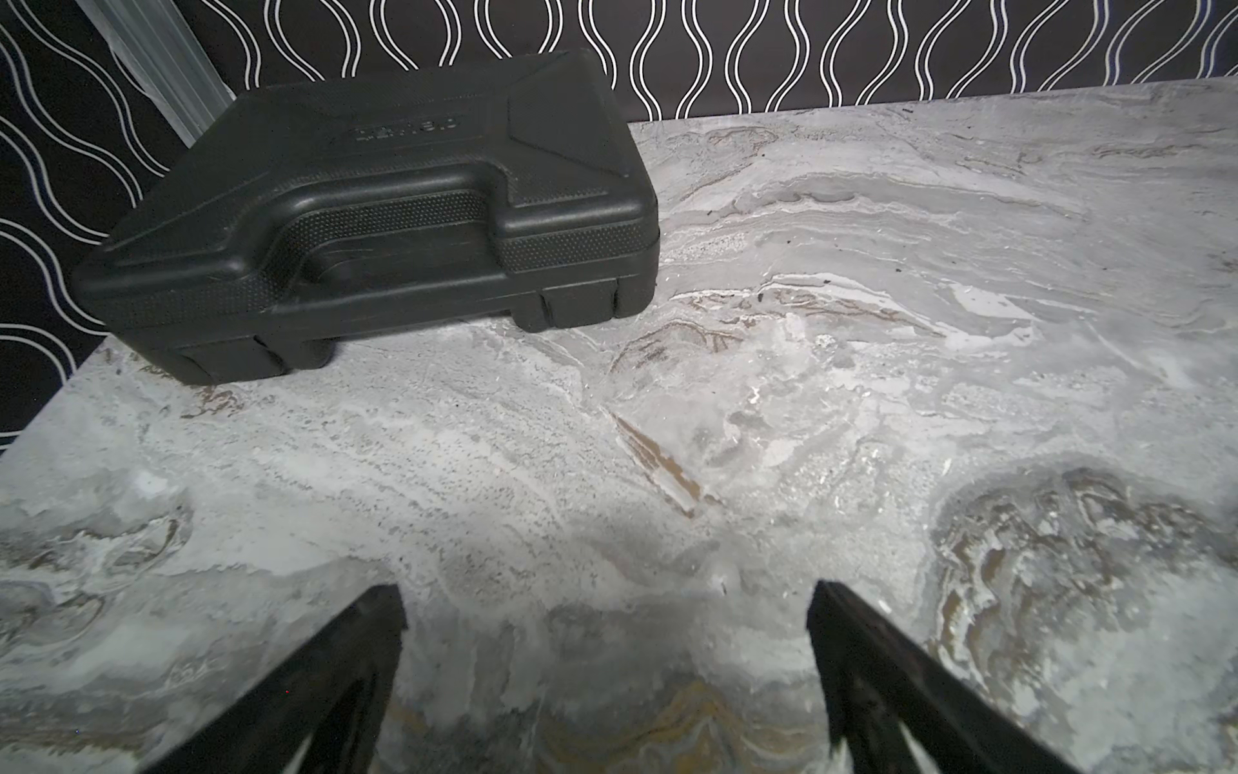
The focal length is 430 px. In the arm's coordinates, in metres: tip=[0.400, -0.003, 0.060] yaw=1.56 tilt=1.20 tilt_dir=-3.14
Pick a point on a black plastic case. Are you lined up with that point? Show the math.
Black plastic case: pixel (374, 200)
Going straight down, the gripper lands at: (616, 661)
Gap right in the picture ≈ -0.106 m
Gap up in the picture ≈ 0.157 m
Picture right, in the arm's axes = (cos(yaw), sin(yaw)) = (cos(1.56), sin(1.56)) = (0.011, 1.000)
Picture up, in the arm's axes = (-sin(yaw), cos(yaw)) = (-1.000, 0.011)
Move = gap right * picture right + gap up * picture up = -0.106 * (0.011, 1.000) + 0.157 * (-1.000, 0.011) = (-0.158, -0.104) m
Target = tip + move = (0.400, -0.003) + (-0.158, -0.104) = (0.242, -0.107) m
Length of the move = sqrt((-0.158)^2 + (-0.104)^2) = 0.189 m
Lined up (within 0.02 m)? 0.189 >= 0.02, so no
